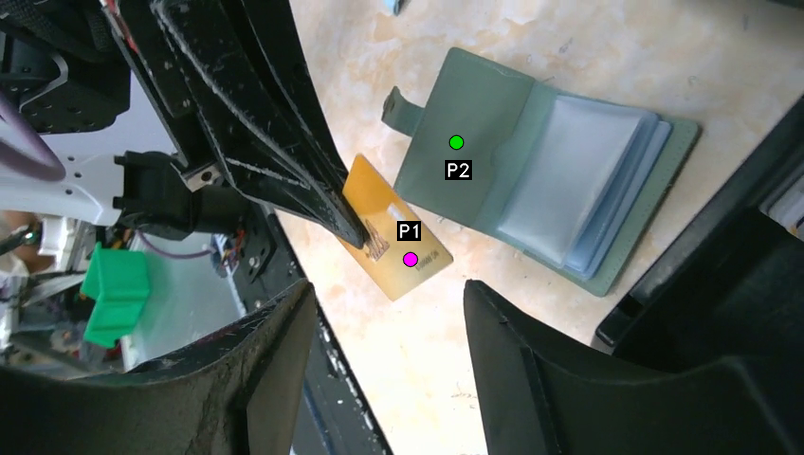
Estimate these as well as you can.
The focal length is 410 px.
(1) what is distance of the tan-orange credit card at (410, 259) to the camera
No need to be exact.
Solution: roughly 171 millimeters
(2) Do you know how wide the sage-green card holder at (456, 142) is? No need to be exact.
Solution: roughly 102 millimeters
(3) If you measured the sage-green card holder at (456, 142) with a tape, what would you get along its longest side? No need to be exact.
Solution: roughly 149 millimeters
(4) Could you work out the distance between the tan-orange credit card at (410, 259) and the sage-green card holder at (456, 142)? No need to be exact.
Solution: roughly 124 millimeters
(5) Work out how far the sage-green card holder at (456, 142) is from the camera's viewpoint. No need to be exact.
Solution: roughly 269 millimeters
